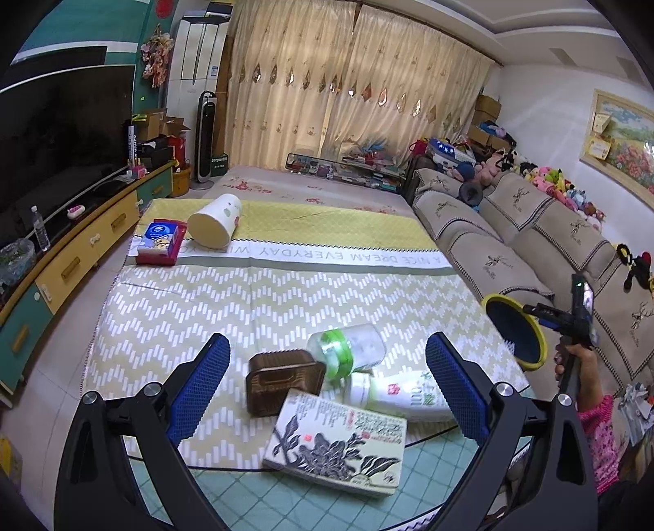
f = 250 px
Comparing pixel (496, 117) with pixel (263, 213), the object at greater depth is pixel (496, 117).
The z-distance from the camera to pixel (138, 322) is 23.8 centimeters.
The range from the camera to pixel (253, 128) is 242.0 centimeters.
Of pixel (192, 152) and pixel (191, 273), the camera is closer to pixel (191, 273).
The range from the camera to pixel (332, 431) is 17.9 centimeters.
